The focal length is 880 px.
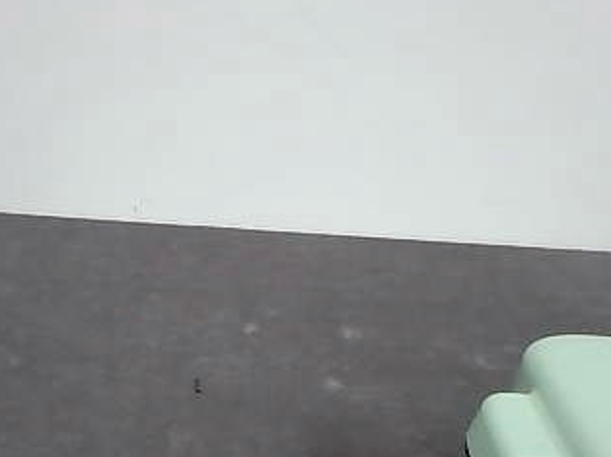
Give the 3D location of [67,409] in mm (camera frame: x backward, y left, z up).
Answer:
(-436, 120, -91)

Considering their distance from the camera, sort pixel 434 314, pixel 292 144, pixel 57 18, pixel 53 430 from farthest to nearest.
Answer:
pixel 292 144 > pixel 57 18 > pixel 434 314 > pixel 53 430

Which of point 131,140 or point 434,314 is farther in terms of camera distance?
point 131,140

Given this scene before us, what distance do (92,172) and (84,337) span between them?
228 mm

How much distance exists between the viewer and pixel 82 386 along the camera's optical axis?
460 mm

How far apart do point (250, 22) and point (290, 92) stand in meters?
0.060

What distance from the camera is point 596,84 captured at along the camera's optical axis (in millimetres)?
708

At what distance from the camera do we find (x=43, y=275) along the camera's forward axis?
1.976 ft

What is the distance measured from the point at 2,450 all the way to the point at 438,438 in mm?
212

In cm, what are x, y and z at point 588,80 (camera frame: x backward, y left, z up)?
(-70.6, -21.8, 11.3)

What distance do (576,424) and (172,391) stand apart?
0.233 meters

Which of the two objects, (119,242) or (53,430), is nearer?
(53,430)

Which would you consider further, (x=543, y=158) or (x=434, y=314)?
(x=543, y=158)

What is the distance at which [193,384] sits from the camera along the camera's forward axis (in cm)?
47.4

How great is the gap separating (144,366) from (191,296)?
0.107m

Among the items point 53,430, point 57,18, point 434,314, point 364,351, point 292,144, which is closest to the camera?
point 53,430

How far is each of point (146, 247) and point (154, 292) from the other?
0.295ft

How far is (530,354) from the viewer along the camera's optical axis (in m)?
0.350

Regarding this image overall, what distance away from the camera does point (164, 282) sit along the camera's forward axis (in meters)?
0.609

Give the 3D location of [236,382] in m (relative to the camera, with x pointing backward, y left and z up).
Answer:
(-0.480, 0.038, -0.085)

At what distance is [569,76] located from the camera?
0.705m

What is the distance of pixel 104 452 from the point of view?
0.403 metres

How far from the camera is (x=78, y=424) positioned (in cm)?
42.3
